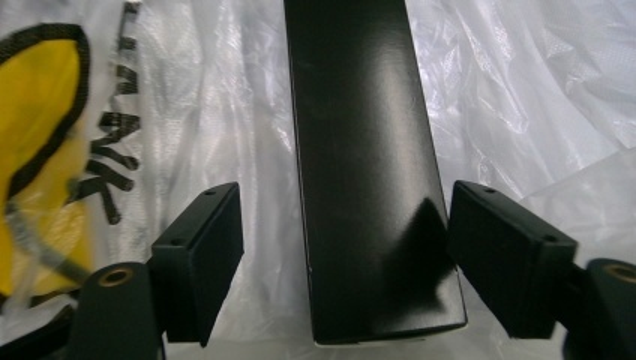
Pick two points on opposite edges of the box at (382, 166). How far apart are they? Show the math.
Actual span ≈ 4.8 cm
Edge pixels: (298, 174), (435, 161)
Apparent span = sqrt((435 - 298)^2 + (174 - 161)^2) = 138 px
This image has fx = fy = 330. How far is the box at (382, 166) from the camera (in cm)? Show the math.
Distance from the camera = focal length * actual span / apparent span = 330 * 4.8 / 138 = 11.5 cm
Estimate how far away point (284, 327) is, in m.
0.141
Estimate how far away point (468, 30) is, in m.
0.181
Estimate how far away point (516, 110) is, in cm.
17.1
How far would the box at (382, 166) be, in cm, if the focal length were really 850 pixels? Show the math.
Distance from the camera = focal length * actual span / apparent span = 850 * 4.8 / 138 = 29.6 cm
